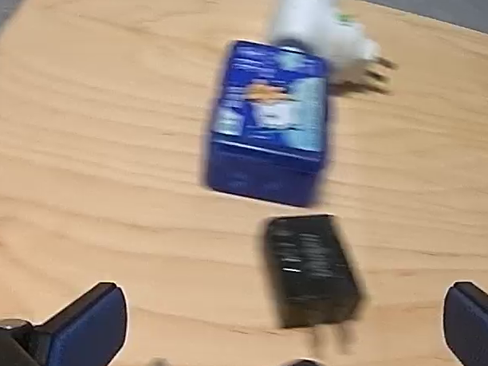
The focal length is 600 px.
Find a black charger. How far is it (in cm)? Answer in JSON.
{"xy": [312, 269], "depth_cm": 23.8}
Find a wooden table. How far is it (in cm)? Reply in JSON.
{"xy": [99, 170], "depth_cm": 27.9}
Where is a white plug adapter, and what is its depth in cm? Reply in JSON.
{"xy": [326, 26], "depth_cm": 33.3}
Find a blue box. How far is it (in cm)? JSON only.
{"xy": [270, 122], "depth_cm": 27.9}
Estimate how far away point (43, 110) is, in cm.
29.8
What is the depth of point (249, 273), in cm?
26.0
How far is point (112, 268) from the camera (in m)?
0.244
